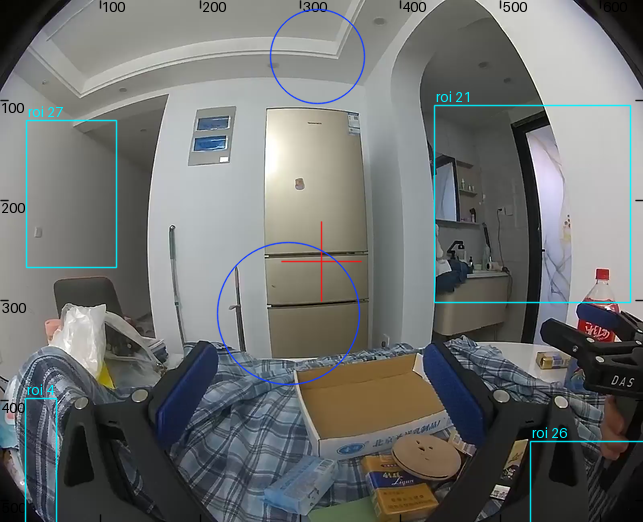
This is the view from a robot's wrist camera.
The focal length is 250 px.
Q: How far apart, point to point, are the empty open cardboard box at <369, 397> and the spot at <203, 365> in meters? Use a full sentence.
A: From the empty open cardboard box at <369, 397> to the spot at <203, 365> it is 0.34 m.
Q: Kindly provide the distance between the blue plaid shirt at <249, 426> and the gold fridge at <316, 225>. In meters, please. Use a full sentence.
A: The blue plaid shirt at <249, 426> and the gold fridge at <316, 225> sit about 1.02 m from each other.
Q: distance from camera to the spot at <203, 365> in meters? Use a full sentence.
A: Relative to the camera, the spot at <203, 365> sits at a depth of 0.08 m.
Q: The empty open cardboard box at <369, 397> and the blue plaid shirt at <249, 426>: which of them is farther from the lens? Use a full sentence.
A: Given the empty open cardboard box at <369, 397> and the blue plaid shirt at <249, 426>, the farther one from the lens is the empty open cardboard box.
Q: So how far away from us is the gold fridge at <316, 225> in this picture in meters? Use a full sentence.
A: From where the picture was taken, the gold fridge at <316, 225> is about 1.20 m away.
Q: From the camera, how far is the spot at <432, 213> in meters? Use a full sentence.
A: The z-distance from the camera to the spot at <432, 213> is 1.41 m.
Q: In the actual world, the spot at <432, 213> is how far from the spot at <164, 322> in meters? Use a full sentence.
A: The 3D distance between the spot at <432, 213> and the spot at <164, 322> comes to 2.01 m.
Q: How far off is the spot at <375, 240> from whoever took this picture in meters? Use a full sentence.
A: Looking through the camera, the spot at <375, 240> is about 1.78 m away.
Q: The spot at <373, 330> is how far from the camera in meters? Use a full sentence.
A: The distance from the camera to the spot at <373, 330> is 1.84 m.
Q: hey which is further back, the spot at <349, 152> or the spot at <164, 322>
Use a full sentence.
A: From the camera's viewpoint, the farther of the spot at <349, 152> and the spot at <164, 322> is the spot at <164, 322>.
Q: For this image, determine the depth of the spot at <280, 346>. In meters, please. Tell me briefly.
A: The camera depth at the spot at <280, 346> is 1.21 m.
